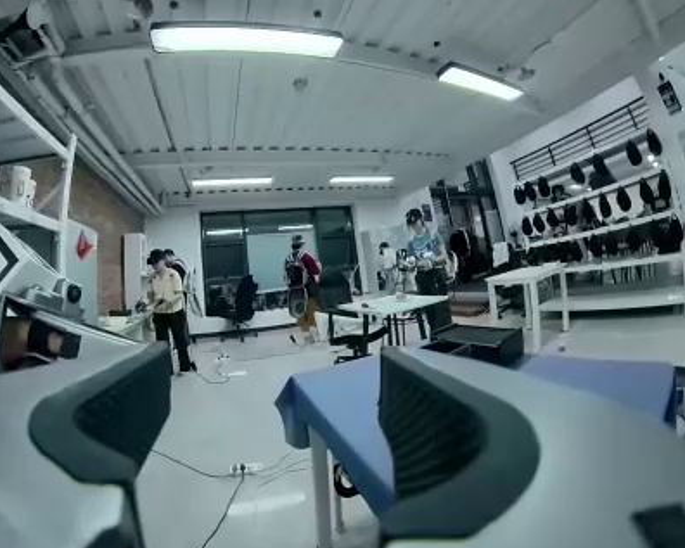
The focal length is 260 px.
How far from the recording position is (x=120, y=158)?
1.82m

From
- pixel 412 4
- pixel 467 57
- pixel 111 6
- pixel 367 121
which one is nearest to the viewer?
pixel 111 6

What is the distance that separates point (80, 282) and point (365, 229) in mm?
4194

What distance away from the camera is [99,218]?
2.12 m

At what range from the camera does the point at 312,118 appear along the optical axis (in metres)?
2.58

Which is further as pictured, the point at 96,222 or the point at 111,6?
the point at 96,222

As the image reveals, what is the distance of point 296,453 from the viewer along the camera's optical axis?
4.854 ft

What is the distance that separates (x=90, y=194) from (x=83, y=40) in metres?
1.75

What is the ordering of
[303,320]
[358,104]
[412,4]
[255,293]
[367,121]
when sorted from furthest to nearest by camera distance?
1. [255,293]
2. [303,320]
3. [367,121]
4. [358,104]
5. [412,4]

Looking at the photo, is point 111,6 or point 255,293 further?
point 255,293

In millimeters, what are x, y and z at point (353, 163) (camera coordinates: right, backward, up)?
(216, -3646, 1599)

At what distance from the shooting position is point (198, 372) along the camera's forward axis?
2718 millimetres

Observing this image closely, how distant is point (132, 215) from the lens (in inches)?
122.44

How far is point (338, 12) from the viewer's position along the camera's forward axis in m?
1.25

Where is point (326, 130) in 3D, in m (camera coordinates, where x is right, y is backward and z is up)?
(-0.138, -2.891, 1.741)

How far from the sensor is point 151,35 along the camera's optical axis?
742 millimetres

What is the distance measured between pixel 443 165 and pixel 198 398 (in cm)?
498.4

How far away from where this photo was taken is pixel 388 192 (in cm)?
480.8

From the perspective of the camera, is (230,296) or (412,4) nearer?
(412,4)

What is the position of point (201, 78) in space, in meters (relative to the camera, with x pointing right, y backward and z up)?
(-1.102, -1.528, 1.594)

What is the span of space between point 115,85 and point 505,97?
12.134ft

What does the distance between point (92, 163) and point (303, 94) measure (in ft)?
7.77

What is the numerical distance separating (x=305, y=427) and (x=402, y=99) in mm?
3012
